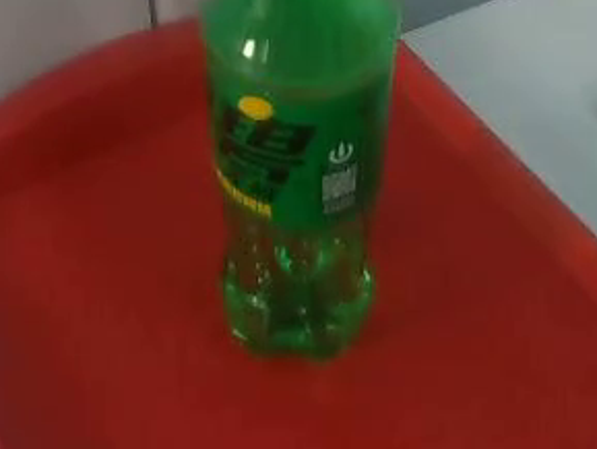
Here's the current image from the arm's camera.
<question>So how far away from us is the point at (x=319, y=232) in this picture?</question>
<answer>433 millimeters</answer>
<question>Judging by depth only, is the point at (x=172, y=193) nearer to the viewer than the point at (x=296, y=164)?</question>
<answer>nope</answer>
<question>Which is at less depth: the point at (x=147, y=162) or the point at (x=348, y=112)?</question>
<answer>the point at (x=348, y=112)</answer>
<question>Need to know how much deeper the point at (x=199, y=125) is than the point at (x=164, y=408).</question>
<answer>97 millimeters</answer>
<question>Estimate, in the real 3D scene, the distance from the point at (x=172, y=193) to the point at (x=348, y=112).</question>
<answer>186 millimeters</answer>
